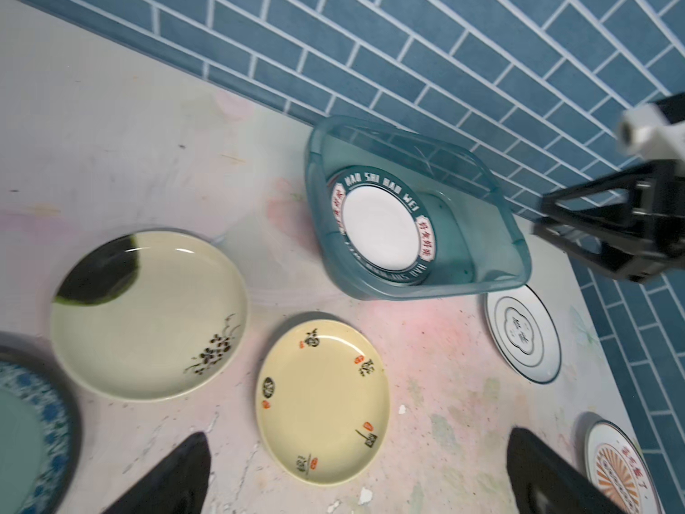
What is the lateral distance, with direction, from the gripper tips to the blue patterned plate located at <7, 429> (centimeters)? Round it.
25 left
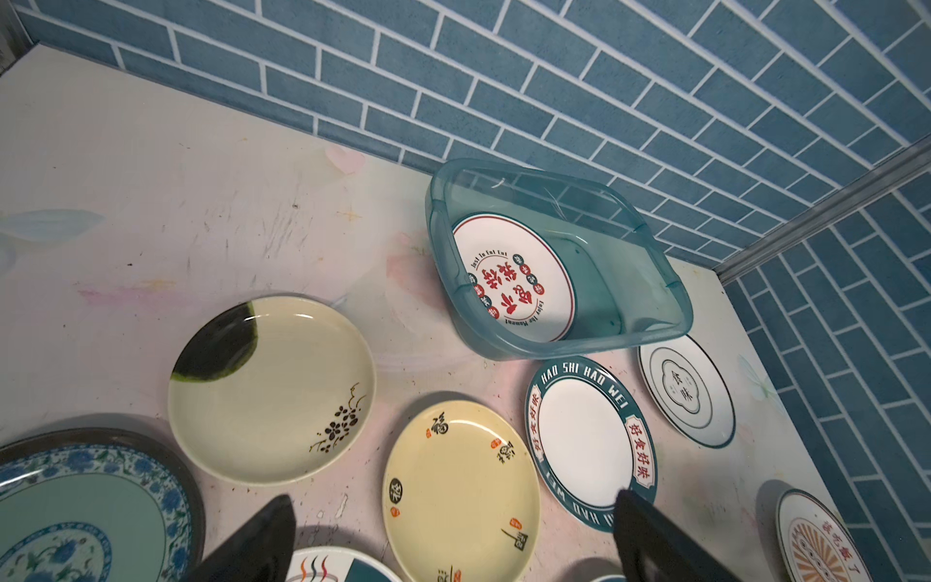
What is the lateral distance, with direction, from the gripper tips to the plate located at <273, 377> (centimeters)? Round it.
16 left
